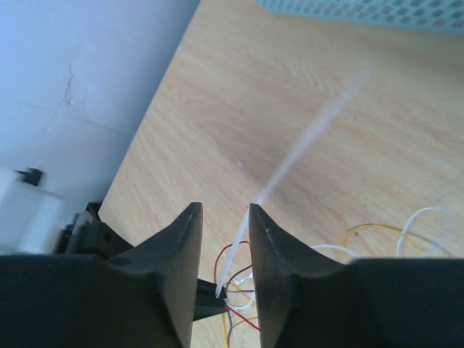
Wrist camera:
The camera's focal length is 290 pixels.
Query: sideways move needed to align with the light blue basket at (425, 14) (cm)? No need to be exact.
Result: 18 cm right
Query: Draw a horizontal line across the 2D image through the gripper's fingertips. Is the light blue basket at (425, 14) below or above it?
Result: above
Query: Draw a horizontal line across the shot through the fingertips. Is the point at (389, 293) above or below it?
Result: below
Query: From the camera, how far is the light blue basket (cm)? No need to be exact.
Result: 25 cm
